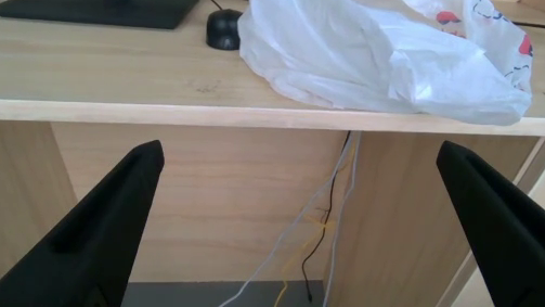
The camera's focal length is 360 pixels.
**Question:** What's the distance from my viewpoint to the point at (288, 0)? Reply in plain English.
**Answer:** Around 31.0 centimeters.

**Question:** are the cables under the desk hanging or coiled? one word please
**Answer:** hanging

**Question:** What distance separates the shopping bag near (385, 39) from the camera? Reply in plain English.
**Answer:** Maybe 22.3 centimeters.

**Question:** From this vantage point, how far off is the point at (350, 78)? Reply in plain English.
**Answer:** 28.8 centimeters, roughly.

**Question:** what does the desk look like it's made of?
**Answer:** light-coloured wood

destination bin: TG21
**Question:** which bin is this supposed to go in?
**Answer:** it should go in bin TG21.

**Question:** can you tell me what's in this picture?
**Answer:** a light wooden desk with a white plastic bag and a black mouse on top, some cables hanging down underneath, and two black gripper fingers at the sides.

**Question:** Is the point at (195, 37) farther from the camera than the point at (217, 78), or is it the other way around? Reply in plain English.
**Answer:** The point at (195, 37) is further away.

